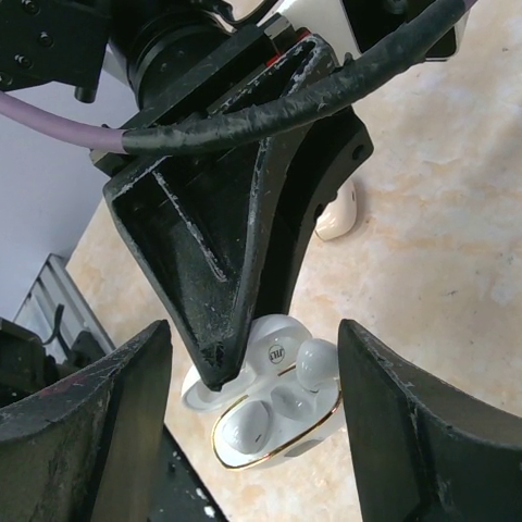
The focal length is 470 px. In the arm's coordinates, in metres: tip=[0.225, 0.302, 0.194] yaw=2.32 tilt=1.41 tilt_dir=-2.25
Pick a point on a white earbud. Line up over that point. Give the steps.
White earbud: pixel (317, 358)
Going straight down, the gripper lands at: (276, 337)
Offset right in the image ≈ 0.009 m
Offset up in the image ≈ -0.006 m
Image right, in the arm's axes = (cos(yaw), sin(yaw)) = (cos(2.32), sin(2.32)) = (-0.681, 0.732)
Image up, in the arm's axes = (-sin(yaw), cos(yaw)) = (-0.732, -0.681)
Move = offset right × image right + offset up × image up = 0.009 × (-0.681, 0.732) + (-0.006) × (-0.732, -0.681) = (-0.002, 0.011) m
Target = tip + move = (0.225, 0.302) + (-0.002, 0.011) = (0.223, 0.313) m
Length of the move = √((-0.002)² + 0.011²) = 0.011 m
Lined up before the move (within 0.02 m)? 0.011 < 0.02, so yes
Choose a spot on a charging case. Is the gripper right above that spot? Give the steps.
Charging case: pixel (303, 412)
Going straight down, the gripper lands at: (276, 337)
Offset right in the image ≈ -0.001 m
Offset up in the image ≈ -0.021 m
Image right, in the arm's axes = (cos(yaw), sin(yaw)) = (cos(2.32), sin(2.32)) = (-0.681, 0.732)
Image up, in the arm's axes = (-sin(yaw), cos(yaw)) = (-0.732, -0.681)
Move = offset right × image right + offset up × image up = -0.001 × (-0.681, 0.732) + (-0.021) × (-0.732, -0.681) = (0.016, 0.014) m
Target = tip + move = (0.225, 0.302) + (0.016, 0.014) = (0.241, 0.316) m
Length of the move = √(0.016² + 0.014²) = 0.021 m
Lined up (within 0.02 m)? 0.021 ≥ 0.02, so no
